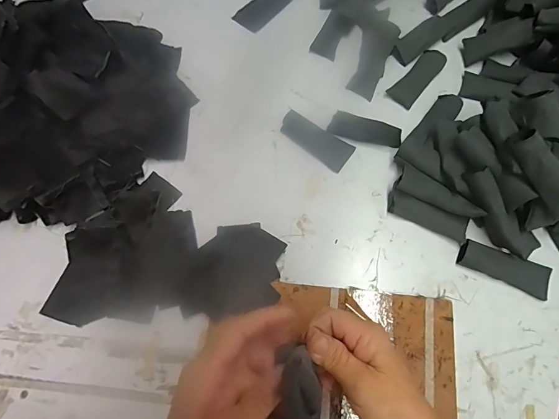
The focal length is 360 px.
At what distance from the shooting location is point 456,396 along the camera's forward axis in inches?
14.46

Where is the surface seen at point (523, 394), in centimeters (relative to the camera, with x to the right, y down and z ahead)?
(26.2, 19.9, 36.3)

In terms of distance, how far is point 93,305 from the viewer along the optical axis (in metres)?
0.444

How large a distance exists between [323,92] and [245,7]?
0.721 feet

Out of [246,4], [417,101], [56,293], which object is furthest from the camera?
[246,4]

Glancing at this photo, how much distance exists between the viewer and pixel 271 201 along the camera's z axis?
1.559 feet

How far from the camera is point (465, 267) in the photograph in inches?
16.42

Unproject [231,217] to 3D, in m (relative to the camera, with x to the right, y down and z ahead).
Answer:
(-0.059, 0.011, 0.469)

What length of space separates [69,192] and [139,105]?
14.7 cm

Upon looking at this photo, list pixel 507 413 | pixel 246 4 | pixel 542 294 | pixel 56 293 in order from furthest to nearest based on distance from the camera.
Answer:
pixel 246 4 > pixel 56 293 > pixel 542 294 > pixel 507 413

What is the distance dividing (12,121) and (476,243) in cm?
58.0

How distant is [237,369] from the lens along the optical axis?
23.0 centimetres

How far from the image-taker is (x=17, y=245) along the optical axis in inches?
19.28

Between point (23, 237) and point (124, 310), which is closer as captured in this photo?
point (124, 310)

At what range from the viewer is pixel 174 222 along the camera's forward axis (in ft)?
1.547

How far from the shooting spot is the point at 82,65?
0.485m

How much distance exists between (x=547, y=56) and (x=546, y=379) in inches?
16.63

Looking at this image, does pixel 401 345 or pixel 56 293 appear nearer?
pixel 401 345

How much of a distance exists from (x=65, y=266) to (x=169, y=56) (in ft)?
1.110

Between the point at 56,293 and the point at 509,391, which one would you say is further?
the point at 56,293

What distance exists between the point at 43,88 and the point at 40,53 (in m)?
0.042

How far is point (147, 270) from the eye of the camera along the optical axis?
0.452 m

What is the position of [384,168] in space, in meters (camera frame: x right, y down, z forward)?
(0.145, -0.056, 0.480)
